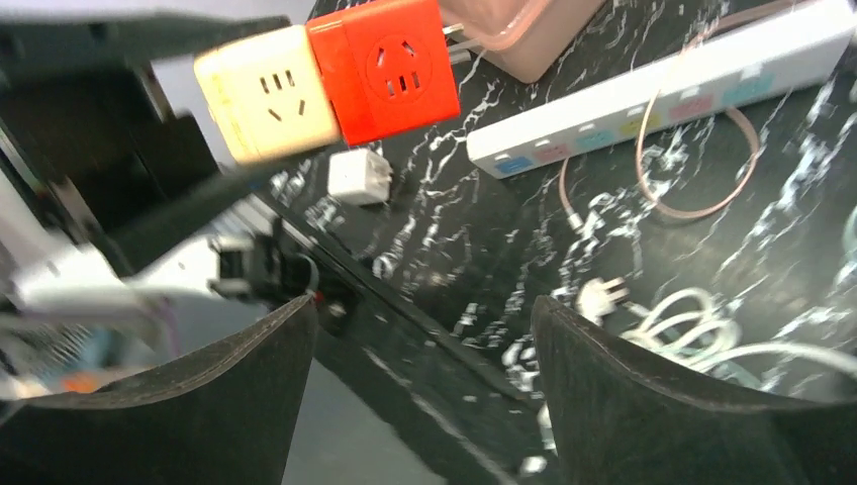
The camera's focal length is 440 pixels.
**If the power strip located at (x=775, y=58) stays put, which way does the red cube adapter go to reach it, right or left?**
Right.

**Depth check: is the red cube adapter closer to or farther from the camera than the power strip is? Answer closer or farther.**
Closer.

